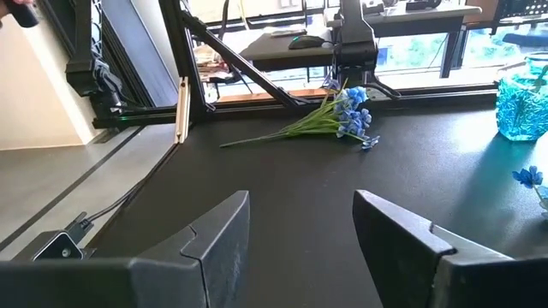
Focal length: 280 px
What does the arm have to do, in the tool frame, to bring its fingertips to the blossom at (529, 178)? 28.2 centimeters right, 8.3 centimeters down, 19.7 centimeters forward.
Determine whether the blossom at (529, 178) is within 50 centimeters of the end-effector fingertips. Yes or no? Yes.
